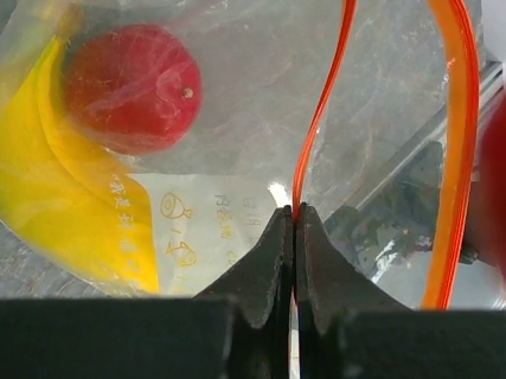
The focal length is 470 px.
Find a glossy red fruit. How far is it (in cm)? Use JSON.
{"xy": [134, 79], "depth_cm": 25.3}
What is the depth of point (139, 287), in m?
0.211
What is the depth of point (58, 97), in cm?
24.0
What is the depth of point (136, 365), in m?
0.032
